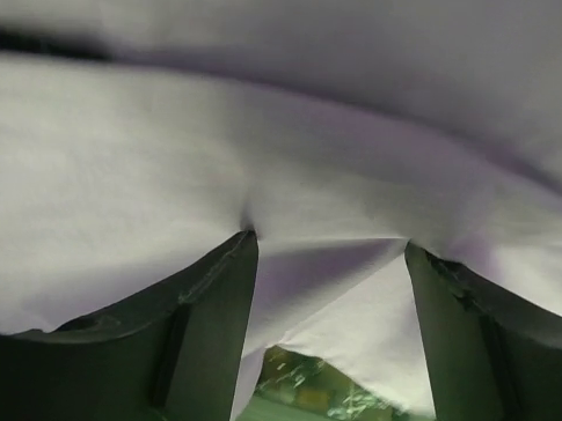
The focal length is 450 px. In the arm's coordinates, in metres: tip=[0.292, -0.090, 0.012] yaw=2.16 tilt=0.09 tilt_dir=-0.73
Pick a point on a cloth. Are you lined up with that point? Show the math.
Cloth: at (469, 81)
Spot straight below the gripper: (333, 245)
Offset right in the image ≈ 0.029 m
Offset up in the image ≈ 0.067 m
Image right, in the arm's axes = (cos(yaw), sin(yaw)) = (cos(2.16), sin(2.16)) = (-0.556, 0.831)
Image up, in the arm's axes = (-sin(yaw), cos(yaw)) = (-0.831, -0.556)
Move = offset right × image right + offset up × image up = 0.029 × (-0.556, 0.831) + 0.067 × (-0.831, -0.556) = (-0.072, -0.013) m
New position = tip + move = (0.292, -0.090) + (-0.072, -0.013) = (0.220, -0.103) m
Length of the move = √((-0.072)² + (-0.013)²) = 0.073 m
Lined up (within 0.02 m)? 0.073 ≥ 0.02, so no
